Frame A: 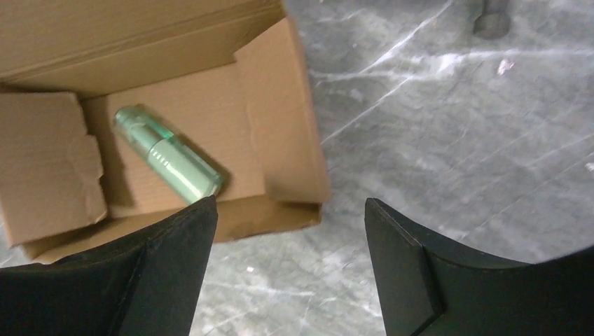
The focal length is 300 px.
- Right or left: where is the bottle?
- Left
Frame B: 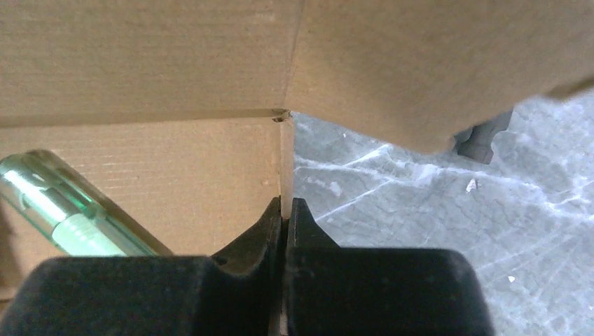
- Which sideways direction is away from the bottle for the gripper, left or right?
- Right
